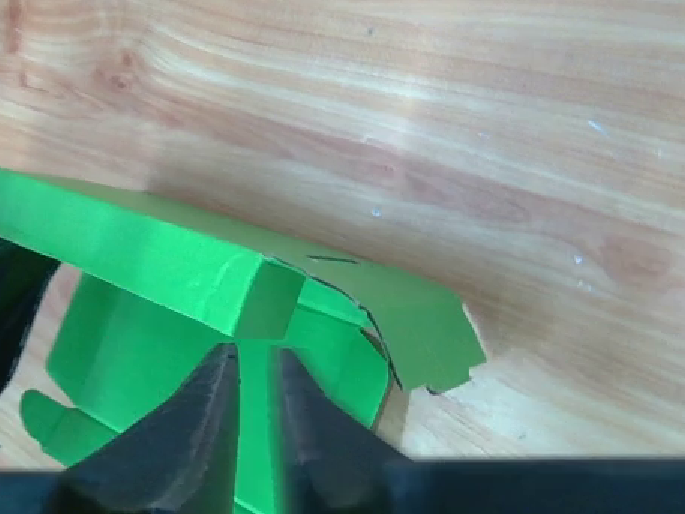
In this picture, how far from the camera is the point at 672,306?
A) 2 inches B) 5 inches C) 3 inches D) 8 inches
D)
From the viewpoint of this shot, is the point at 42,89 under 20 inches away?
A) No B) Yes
B)
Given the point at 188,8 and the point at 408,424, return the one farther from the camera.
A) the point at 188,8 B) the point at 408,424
A)
